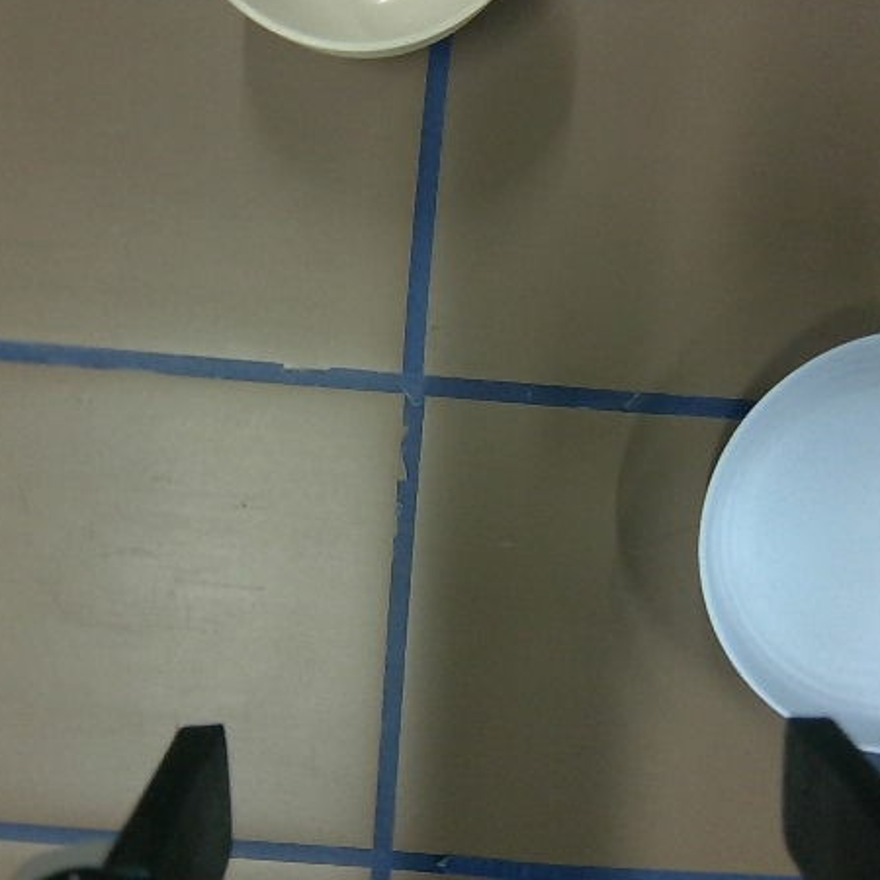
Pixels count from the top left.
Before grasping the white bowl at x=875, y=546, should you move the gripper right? yes
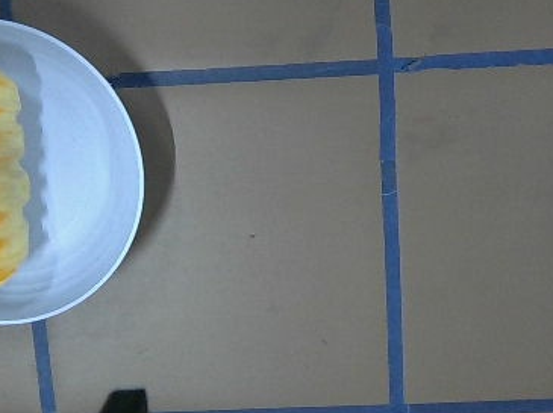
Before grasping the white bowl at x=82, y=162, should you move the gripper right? no
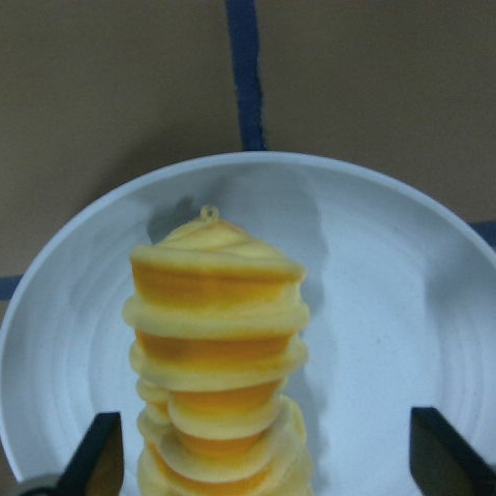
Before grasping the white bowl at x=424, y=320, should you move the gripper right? yes
